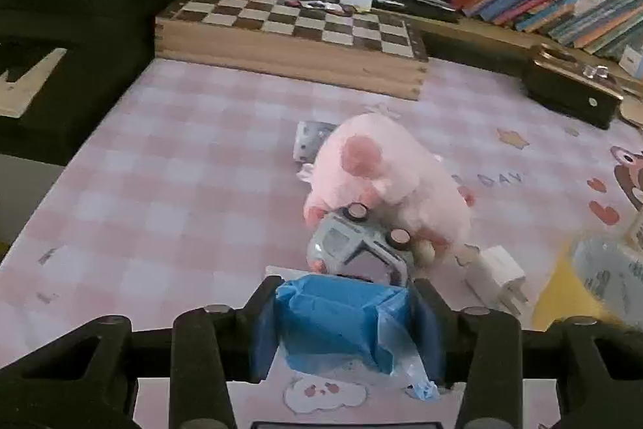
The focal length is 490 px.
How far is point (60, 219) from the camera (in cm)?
28.6
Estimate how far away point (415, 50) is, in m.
0.51
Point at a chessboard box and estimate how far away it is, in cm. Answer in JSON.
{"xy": [245, 30], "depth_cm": 47.5}
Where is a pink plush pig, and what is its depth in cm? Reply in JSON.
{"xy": [371, 162], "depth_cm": 27.8}
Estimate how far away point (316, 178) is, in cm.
31.4
